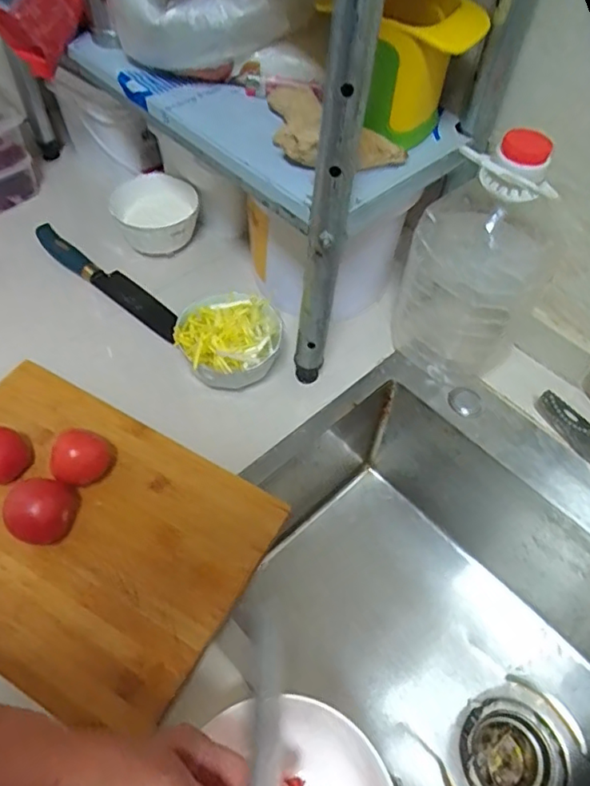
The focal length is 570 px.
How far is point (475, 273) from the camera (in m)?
0.53
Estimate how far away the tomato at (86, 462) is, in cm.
52.7
